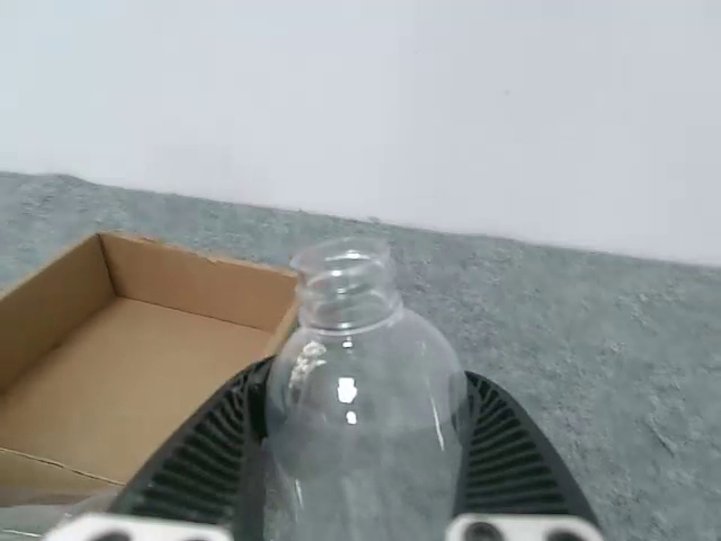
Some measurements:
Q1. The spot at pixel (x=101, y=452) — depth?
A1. around 10.3 inches

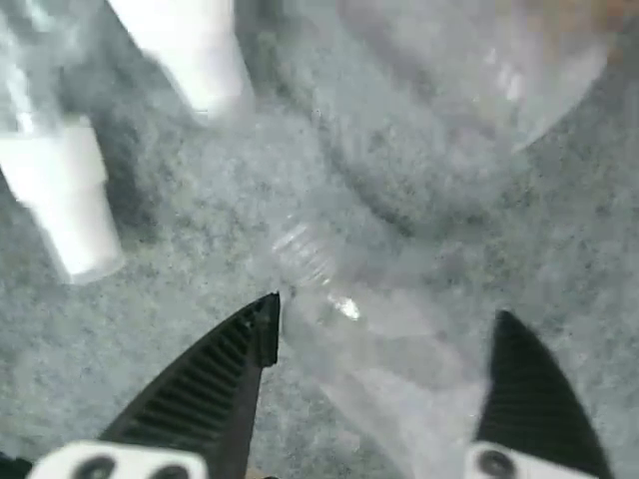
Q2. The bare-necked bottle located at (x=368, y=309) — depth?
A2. around 5.6 inches

